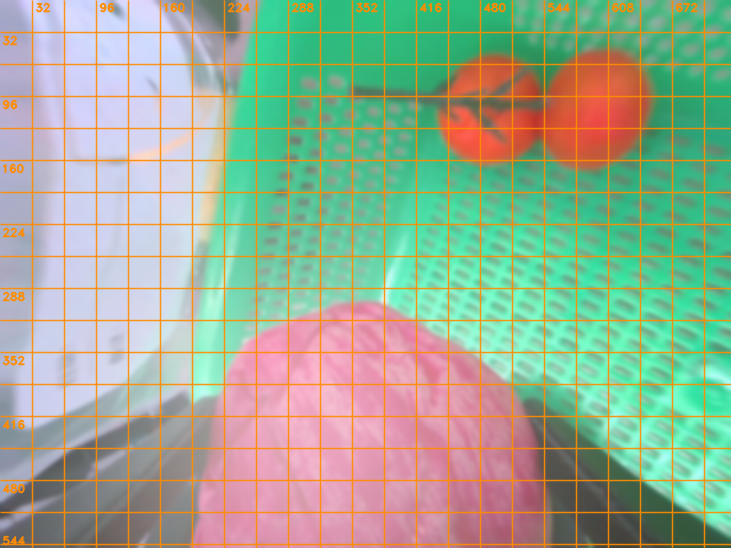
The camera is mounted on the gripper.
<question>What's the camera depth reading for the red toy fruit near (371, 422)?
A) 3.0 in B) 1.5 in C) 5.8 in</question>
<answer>A</answer>
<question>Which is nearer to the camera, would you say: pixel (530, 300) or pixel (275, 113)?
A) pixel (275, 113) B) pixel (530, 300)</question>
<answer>A</answer>
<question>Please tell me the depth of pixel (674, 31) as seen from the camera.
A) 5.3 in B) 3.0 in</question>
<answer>A</answer>
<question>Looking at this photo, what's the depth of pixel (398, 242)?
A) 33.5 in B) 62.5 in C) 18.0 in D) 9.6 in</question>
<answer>D</answer>
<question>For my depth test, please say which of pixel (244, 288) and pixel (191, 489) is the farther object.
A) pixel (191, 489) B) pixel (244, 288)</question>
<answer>B</answer>
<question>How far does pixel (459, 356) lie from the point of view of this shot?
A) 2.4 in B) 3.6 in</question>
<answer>B</answer>
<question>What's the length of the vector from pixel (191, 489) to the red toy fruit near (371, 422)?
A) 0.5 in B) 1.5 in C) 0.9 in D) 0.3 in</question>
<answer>B</answer>
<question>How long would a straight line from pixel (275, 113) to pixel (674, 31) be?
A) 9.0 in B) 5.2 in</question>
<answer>B</answer>
